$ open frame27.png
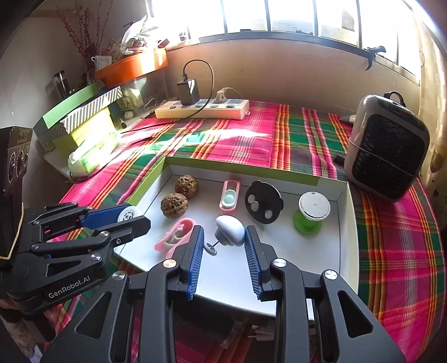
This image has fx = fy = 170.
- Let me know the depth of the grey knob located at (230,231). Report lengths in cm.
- 11 cm
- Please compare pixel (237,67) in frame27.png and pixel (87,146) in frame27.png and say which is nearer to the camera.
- pixel (87,146) in frame27.png
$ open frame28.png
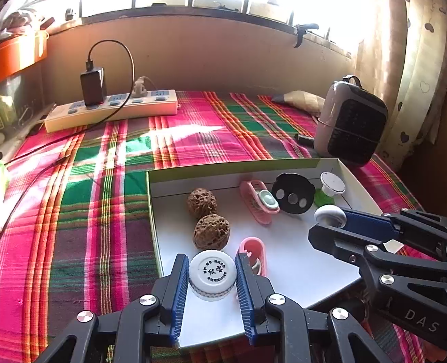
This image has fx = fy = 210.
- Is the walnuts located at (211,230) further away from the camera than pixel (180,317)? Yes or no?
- yes
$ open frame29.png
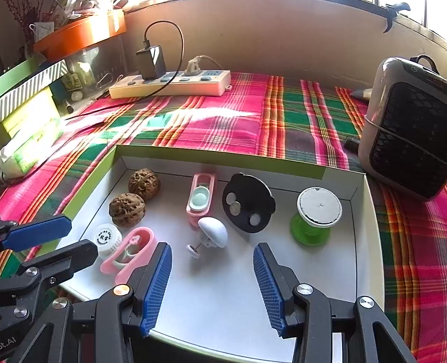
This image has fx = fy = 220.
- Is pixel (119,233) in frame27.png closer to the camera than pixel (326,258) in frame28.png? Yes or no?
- yes
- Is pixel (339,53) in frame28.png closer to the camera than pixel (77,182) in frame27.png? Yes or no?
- no
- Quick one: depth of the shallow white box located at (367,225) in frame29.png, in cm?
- 13 cm
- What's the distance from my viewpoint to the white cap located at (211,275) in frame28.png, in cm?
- 10 cm
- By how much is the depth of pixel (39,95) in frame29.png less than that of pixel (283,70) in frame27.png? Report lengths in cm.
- 8 cm
